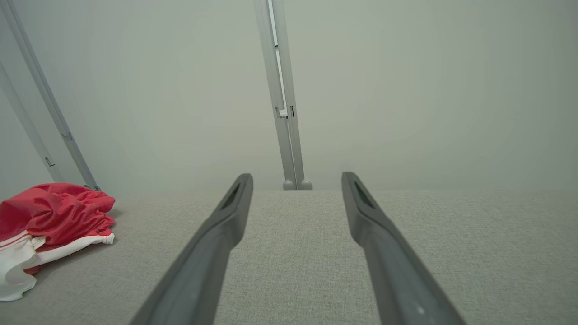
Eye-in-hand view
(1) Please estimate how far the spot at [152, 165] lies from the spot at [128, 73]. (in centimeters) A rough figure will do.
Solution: The Euclidean distance from the spot at [152, 165] to the spot at [128, 73] measures 37 cm.
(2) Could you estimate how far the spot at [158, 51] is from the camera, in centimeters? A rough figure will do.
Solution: The distance between the lens and the spot at [158, 51] is 73 cm.
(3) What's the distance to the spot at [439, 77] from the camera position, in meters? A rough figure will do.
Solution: The depth of the spot at [439, 77] is 0.57 m.
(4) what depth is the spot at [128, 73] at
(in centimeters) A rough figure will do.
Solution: The spot at [128, 73] appears at a camera distance of 79 cm.
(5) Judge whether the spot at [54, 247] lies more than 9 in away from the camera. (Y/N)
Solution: Y
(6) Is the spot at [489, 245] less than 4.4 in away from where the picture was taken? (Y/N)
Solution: N
